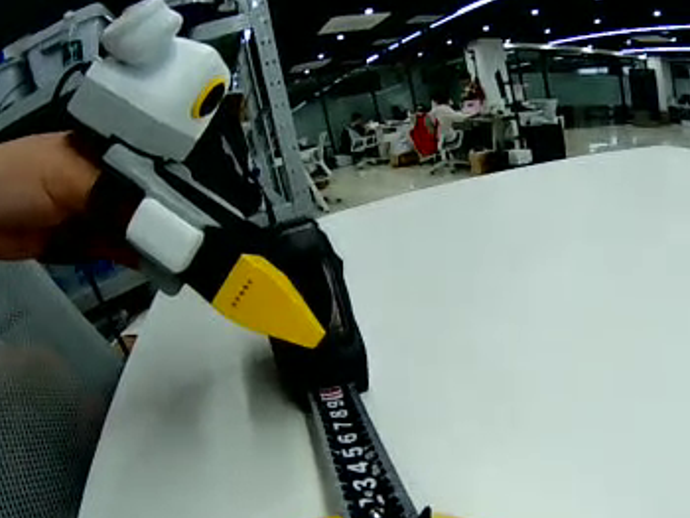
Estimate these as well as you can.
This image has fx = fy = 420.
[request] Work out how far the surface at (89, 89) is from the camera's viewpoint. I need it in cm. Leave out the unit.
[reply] 16.8
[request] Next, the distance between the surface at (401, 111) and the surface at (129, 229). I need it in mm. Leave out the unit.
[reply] 6245
